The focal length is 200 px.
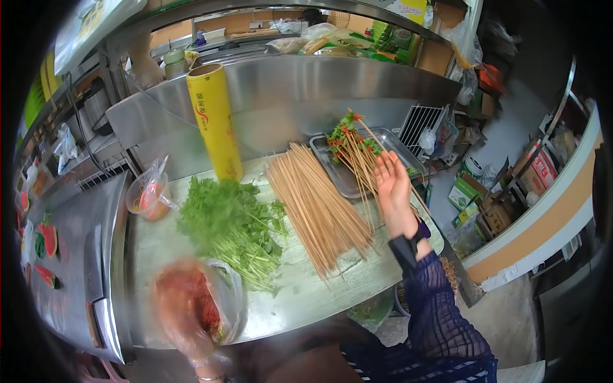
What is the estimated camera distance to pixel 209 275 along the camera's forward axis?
341 millimetres

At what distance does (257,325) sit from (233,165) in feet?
1.40

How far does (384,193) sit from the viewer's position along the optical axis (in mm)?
412

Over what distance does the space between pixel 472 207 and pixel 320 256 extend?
1636mm

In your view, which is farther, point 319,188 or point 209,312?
point 319,188

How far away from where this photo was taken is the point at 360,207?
57.3 cm

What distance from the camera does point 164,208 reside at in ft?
1.54

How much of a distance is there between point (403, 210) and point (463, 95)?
1.32 m

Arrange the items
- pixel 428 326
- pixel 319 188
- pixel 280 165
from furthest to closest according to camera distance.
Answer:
pixel 280 165, pixel 319 188, pixel 428 326

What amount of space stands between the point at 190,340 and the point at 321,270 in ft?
1.11

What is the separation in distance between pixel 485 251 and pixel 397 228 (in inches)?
41.84

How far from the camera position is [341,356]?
213 mm

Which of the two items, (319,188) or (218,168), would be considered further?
(319,188)

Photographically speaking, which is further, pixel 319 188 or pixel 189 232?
pixel 319 188

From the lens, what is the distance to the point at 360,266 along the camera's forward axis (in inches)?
18.48

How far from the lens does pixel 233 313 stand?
1.066 feet

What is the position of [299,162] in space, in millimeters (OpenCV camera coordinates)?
(-34, -101, 634)

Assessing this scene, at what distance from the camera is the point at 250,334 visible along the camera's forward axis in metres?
0.34

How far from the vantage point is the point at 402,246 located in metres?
0.32

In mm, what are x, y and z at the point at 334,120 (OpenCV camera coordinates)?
(88, -272, 684)

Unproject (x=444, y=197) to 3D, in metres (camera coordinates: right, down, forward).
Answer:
(1.455, 0.035, 1.760)

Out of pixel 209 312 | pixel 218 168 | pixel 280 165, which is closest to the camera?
pixel 209 312

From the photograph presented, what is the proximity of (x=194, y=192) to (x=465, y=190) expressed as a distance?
83.76 inches
